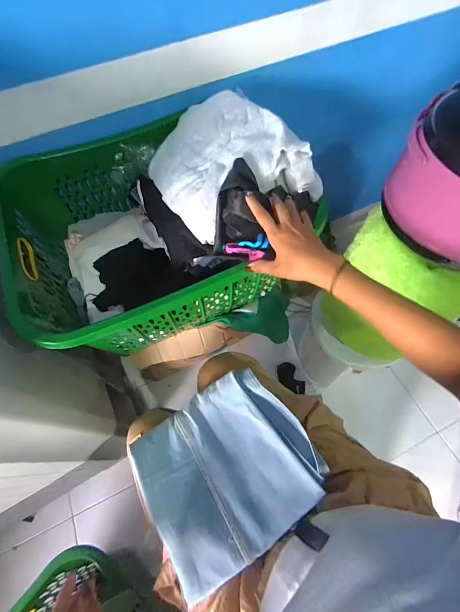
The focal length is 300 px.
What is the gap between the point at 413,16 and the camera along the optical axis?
0.716 metres

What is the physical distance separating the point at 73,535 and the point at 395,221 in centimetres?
125.0

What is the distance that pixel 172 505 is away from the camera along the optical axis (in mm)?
454

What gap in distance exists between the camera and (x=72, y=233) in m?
0.756

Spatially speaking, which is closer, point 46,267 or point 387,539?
point 387,539

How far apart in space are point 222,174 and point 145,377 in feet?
2.816

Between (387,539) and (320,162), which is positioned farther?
(320,162)

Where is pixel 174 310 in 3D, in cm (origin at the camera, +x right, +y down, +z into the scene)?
(-10.3, 0.8, 56.8)

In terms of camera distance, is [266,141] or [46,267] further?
[46,267]

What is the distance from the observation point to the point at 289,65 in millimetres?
950

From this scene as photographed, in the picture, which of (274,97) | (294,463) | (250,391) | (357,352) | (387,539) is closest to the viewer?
(387,539)

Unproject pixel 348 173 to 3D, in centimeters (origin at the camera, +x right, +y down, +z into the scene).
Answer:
(42.3, -47.5, 106.1)

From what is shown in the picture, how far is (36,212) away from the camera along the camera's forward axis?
65.9cm

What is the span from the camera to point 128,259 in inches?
28.11

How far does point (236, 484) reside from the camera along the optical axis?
0.459 metres

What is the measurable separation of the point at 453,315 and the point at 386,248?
0.163 meters

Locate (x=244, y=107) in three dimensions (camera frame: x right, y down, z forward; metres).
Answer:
(0.028, -0.380, 0.568)

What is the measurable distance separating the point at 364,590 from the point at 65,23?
1355mm

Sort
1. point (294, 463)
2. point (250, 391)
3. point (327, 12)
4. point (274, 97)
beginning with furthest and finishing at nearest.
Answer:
1. point (274, 97)
2. point (327, 12)
3. point (250, 391)
4. point (294, 463)

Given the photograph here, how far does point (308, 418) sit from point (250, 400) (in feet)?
0.370

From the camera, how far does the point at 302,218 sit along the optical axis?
1.474 ft

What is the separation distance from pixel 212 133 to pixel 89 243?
1.332 feet

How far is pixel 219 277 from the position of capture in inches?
22.05
